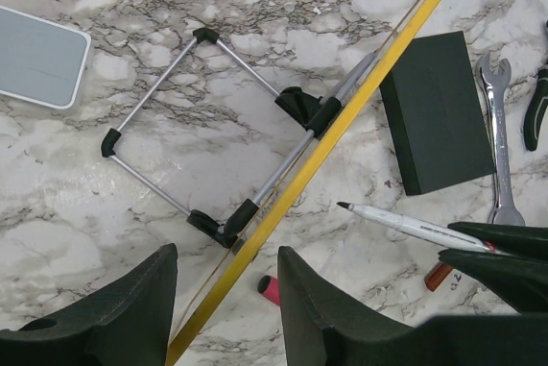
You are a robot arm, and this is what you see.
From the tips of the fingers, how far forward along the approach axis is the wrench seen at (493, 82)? roughly 0.305 m
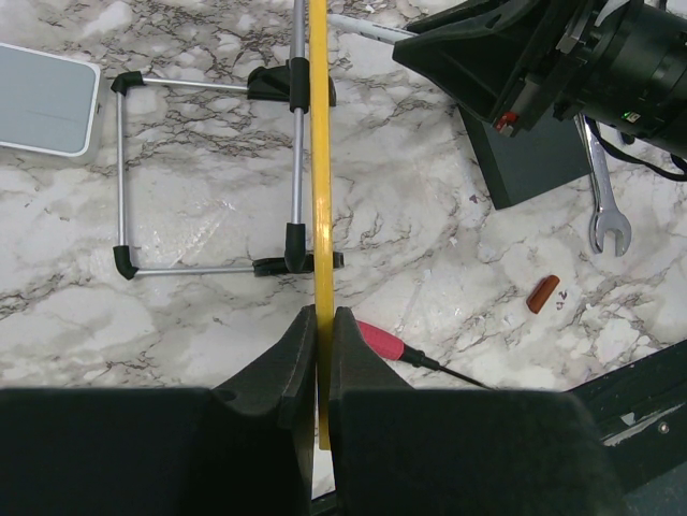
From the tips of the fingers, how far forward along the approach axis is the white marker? roughly 0.214 m
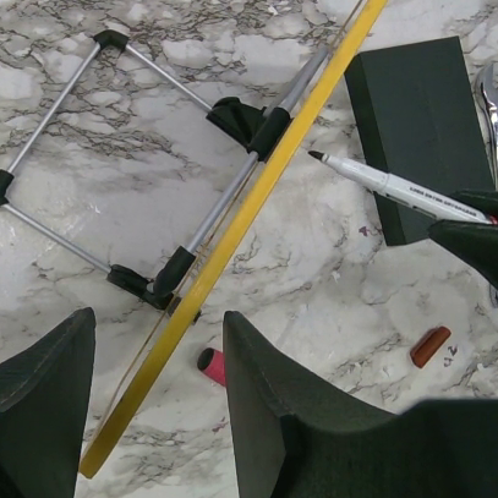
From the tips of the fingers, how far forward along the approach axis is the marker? roughly 0.077 m
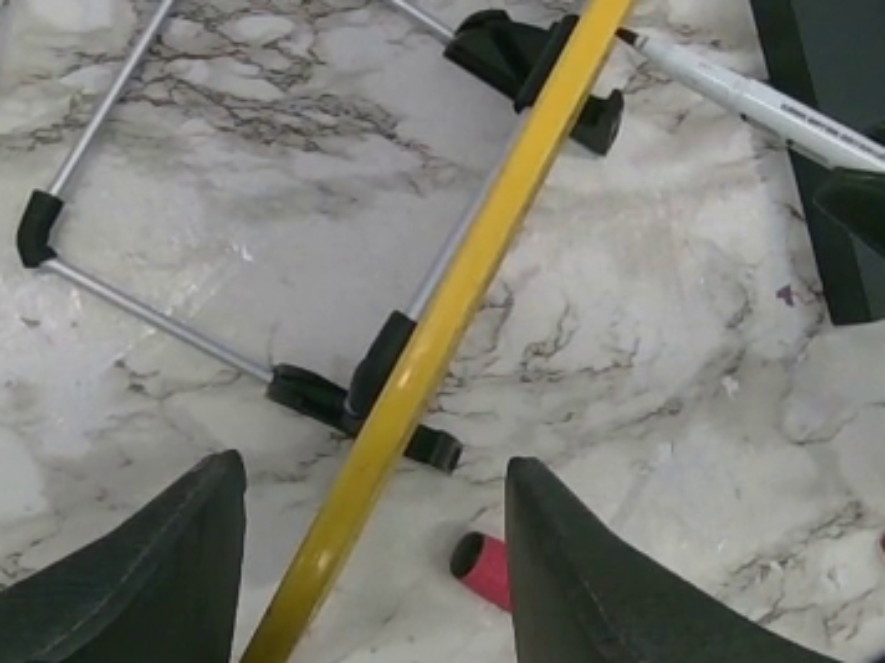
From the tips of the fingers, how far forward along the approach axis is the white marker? roughly 0.116 m
